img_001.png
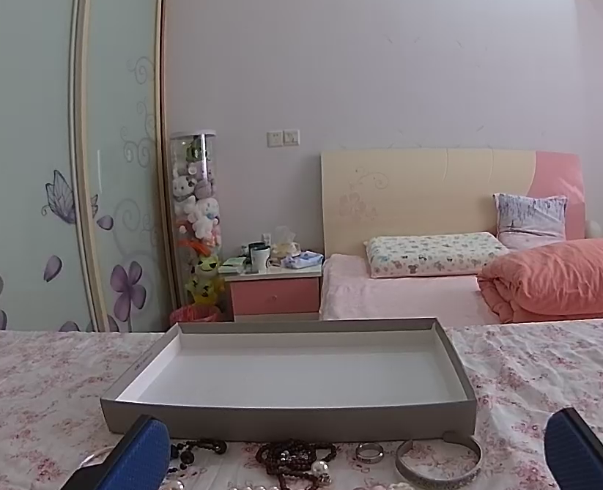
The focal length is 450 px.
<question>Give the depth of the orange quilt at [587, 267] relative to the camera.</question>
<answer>Approx. 3.8 feet.</answer>
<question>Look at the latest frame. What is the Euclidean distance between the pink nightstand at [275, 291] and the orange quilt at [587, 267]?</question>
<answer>Approx. 4.6 feet.</answer>
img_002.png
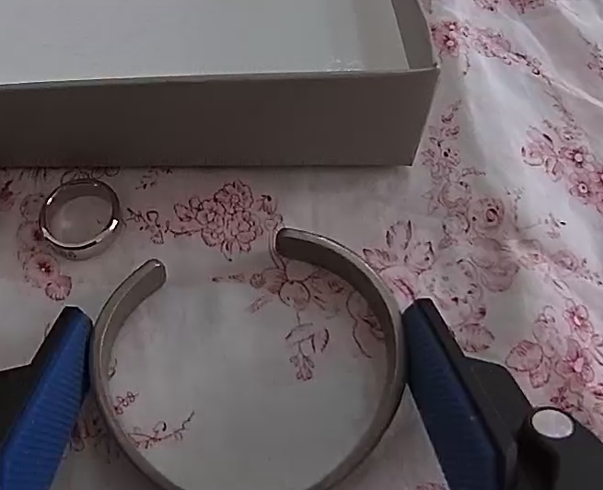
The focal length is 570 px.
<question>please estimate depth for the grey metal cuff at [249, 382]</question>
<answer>Approx. 0.4 feet.</answer>
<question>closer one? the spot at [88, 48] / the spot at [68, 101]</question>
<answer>The spot at [68, 101].</answer>
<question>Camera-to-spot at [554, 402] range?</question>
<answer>Approx. 0.4 feet.</answer>
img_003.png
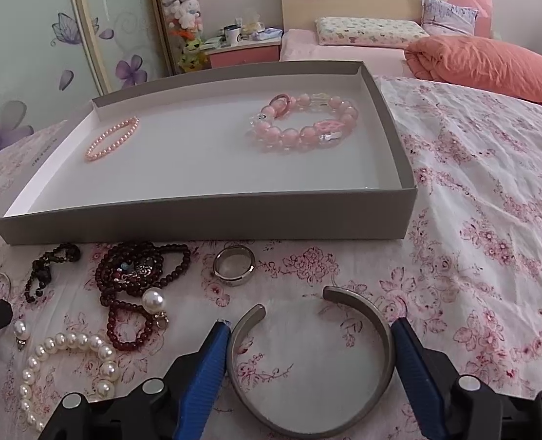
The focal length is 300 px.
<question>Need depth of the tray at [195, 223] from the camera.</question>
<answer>Approx. 0.5 feet.</answer>
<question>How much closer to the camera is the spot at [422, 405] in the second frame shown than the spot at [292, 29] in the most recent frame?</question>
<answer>5.3 feet.</answer>
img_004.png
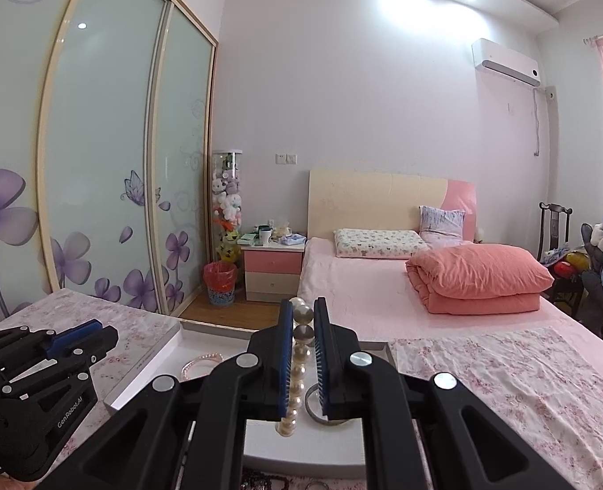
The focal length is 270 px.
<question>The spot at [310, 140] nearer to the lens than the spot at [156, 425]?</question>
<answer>No.</answer>
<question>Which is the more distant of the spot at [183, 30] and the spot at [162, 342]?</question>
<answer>The spot at [183, 30].</answer>
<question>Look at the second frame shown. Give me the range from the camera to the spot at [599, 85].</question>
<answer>Approx. 0.6 feet.</answer>
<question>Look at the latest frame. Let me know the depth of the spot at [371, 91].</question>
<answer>Approx. 6.5 feet.</answer>
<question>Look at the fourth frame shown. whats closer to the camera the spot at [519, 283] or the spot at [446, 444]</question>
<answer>The spot at [446, 444].</answer>
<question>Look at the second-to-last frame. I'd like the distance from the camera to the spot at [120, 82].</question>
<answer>Approx. 4.7 feet.</answer>
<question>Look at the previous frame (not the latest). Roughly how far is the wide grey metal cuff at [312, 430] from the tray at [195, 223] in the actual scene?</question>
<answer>Approx. 0.4 feet.</answer>
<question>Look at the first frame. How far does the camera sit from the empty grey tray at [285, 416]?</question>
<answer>Approx. 1.1 feet.</answer>
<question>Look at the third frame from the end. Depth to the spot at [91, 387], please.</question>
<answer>Approx. 0.4 feet.</answer>
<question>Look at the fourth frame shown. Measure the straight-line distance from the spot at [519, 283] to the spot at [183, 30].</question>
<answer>Approx. 8.4 feet.</answer>
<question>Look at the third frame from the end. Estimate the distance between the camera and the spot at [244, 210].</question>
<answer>Approx. 0.5 feet.</answer>
